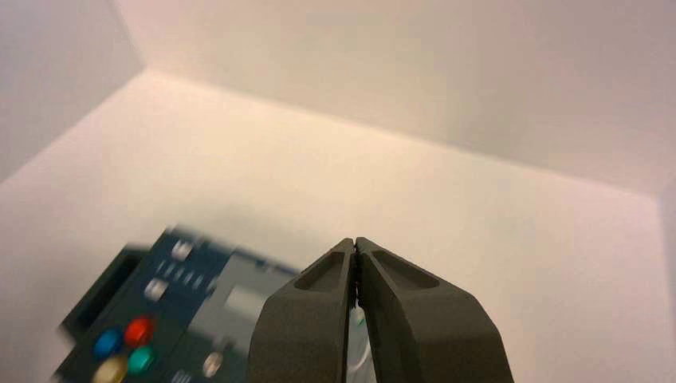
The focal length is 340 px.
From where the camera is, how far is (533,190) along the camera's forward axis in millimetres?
583

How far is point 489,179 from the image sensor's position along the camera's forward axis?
0.602 metres

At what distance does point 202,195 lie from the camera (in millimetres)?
609

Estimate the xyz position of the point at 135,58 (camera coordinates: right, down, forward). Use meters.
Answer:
(-0.480, -0.329, 0.819)

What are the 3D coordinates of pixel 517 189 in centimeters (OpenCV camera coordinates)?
(32.1, -0.7, 58.6)

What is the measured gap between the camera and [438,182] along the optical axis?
604 mm

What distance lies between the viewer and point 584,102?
1.626 ft

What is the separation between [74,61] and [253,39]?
38.8 centimetres

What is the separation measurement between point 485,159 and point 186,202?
55.2cm

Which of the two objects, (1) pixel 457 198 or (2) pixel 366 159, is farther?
(2) pixel 366 159

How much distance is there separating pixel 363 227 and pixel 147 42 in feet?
2.196

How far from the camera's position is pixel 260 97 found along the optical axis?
76.4cm

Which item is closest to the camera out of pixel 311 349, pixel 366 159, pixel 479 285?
pixel 311 349

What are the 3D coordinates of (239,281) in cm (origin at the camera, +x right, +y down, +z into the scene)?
(-11.6, 10.9, 42.0)

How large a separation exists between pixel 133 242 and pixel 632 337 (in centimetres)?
73.7

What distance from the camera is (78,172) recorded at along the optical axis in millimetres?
654

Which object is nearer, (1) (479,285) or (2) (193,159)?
(1) (479,285)

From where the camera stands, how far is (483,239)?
532mm

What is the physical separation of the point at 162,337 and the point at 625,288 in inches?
24.33

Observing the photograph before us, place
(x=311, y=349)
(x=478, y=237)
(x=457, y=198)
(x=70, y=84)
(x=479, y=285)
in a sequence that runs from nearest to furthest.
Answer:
(x=311, y=349) < (x=479, y=285) < (x=478, y=237) < (x=457, y=198) < (x=70, y=84)

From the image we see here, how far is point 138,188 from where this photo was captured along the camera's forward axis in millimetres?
624

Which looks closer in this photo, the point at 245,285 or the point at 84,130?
the point at 245,285

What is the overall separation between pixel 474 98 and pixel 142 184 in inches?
24.11
